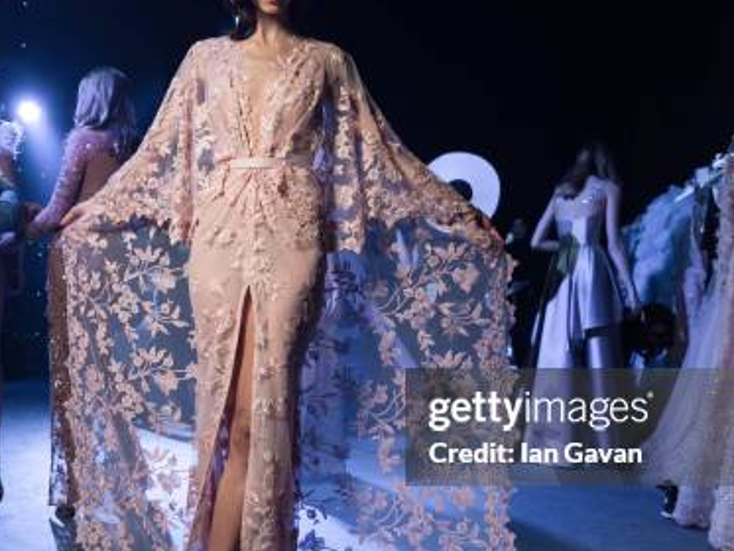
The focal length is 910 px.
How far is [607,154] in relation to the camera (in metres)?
4.54

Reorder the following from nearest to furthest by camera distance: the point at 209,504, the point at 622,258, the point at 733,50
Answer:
1. the point at 209,504
2. the point at 622,258
3. the point at 733,50

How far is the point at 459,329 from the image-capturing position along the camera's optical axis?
7.55 feet

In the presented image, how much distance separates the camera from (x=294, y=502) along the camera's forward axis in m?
2.21

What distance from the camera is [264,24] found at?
2.16 meters

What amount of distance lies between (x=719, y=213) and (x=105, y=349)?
8.81ft

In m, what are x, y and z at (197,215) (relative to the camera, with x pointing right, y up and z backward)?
(-0.39, 0.14, -2.10)

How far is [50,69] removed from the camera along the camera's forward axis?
22.1ft

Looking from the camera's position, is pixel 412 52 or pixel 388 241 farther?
pixel 412 52

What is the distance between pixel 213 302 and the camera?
2.05m

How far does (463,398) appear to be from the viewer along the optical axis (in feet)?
7.60

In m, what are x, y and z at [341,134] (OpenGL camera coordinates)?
(-0.06, 0.34, -2.21)

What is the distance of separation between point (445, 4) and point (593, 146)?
8.84ft

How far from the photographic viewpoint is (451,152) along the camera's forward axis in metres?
6.79

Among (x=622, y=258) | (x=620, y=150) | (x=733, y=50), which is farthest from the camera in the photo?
(x=620, y=150)

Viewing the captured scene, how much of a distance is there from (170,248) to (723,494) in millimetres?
2084

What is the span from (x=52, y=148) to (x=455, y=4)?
10.7ft

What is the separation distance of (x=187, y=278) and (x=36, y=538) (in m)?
1.34

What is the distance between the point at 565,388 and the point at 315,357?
8.20ft

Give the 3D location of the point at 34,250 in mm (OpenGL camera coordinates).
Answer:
(-2647, 198, -7092)

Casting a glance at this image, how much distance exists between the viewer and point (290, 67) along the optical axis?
211 cm

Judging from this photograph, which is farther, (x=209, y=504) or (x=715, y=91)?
(x=715, y=91)

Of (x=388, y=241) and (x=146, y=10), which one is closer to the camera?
(x=388, y=241)
